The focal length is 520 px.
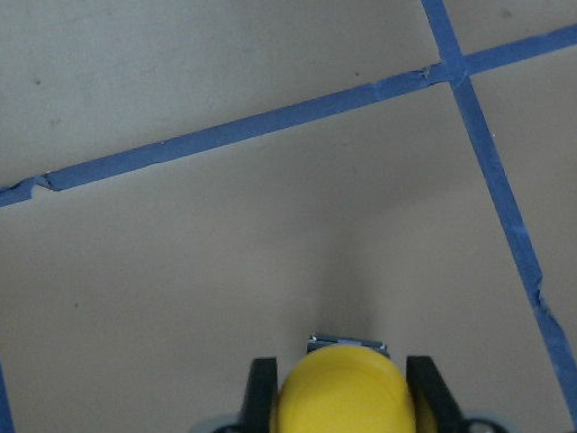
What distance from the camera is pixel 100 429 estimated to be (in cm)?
23.0

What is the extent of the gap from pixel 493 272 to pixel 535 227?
0.094 feet

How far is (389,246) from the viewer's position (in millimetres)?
235

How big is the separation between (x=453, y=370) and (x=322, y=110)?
0.428 feet

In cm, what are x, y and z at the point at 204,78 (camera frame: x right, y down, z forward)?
(-4.0, -6.6, 24.9)

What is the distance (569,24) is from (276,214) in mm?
168

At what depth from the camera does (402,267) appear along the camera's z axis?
23.3 cm

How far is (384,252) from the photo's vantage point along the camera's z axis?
0.235 metres

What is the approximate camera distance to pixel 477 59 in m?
0.245

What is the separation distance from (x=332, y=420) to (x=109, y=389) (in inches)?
4.97

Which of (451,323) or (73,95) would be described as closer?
(451,323)

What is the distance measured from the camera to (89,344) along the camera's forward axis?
0.234m

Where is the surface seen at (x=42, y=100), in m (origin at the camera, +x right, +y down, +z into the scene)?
(-0.117, -0.055, 0.250)

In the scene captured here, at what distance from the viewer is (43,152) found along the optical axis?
247 mm

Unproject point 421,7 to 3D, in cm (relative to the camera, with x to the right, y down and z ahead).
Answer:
(6.4, -10.2, 25.0)

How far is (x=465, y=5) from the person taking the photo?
0.817 feet

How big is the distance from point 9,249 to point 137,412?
94 millimetres

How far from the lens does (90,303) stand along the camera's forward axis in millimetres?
237

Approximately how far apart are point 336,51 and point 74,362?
0.185 meters
